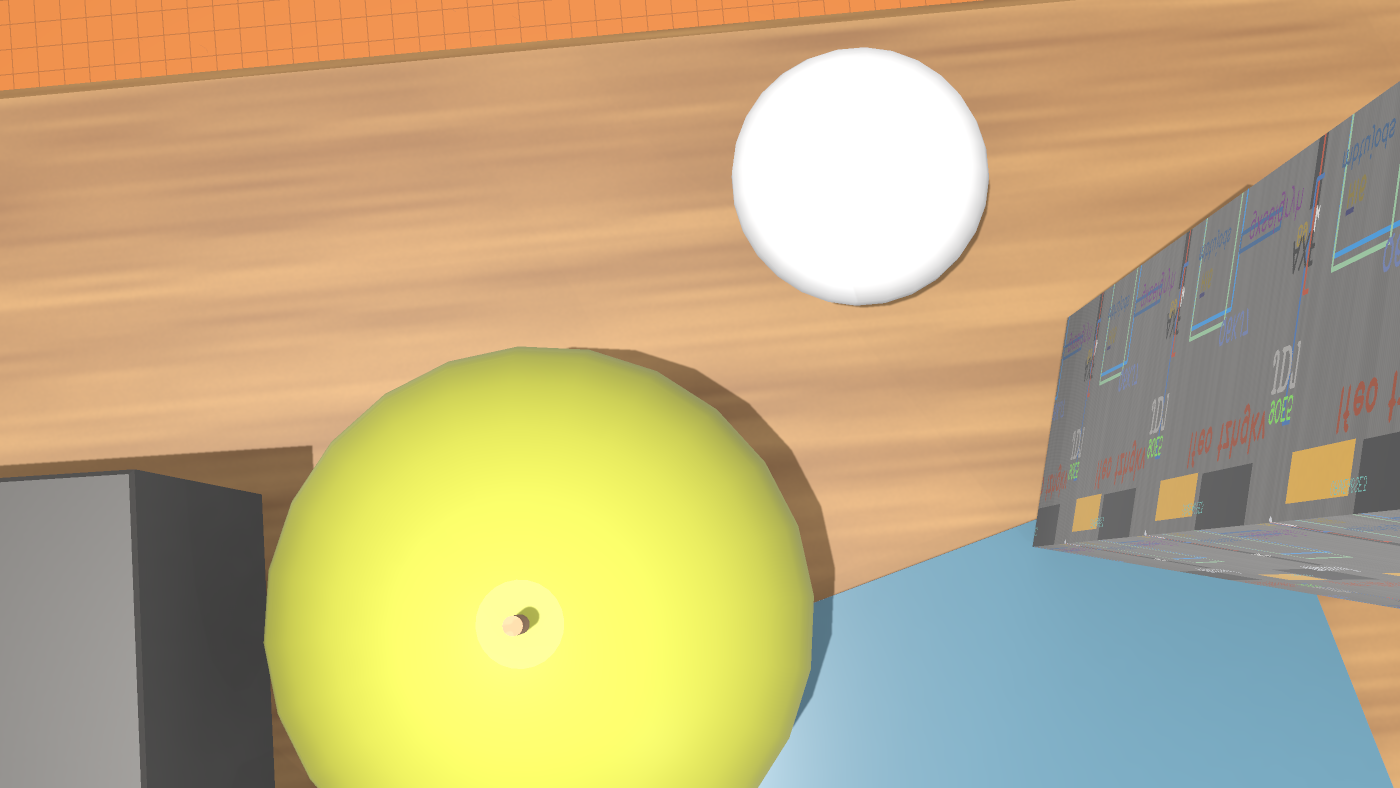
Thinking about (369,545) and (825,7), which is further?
(825,7)

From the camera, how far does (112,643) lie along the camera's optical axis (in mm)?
253

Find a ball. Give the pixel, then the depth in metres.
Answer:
(860, 176), 0.297 metres

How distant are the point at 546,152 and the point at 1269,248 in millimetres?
155

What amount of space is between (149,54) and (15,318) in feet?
3.34

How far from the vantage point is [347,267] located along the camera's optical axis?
33.6 cm

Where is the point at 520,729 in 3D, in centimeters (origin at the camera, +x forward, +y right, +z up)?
(25.7, -2.3, -4.2)

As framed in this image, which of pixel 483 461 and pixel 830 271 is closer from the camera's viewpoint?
pixel 483 461

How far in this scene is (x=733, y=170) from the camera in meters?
0.31

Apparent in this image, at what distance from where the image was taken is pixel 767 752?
27.8cm

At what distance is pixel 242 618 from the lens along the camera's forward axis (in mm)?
310

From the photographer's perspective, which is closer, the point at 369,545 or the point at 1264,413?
the point at 1264,413

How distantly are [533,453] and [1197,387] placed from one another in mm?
85

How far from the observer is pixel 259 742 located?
31.6 centimetres

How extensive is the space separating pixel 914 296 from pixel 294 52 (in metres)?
1.03

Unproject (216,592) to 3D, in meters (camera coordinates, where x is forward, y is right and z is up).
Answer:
(0.294, -0.070, -0.029)

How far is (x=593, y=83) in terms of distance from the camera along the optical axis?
0.34 m

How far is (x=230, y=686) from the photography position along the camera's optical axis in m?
0.30
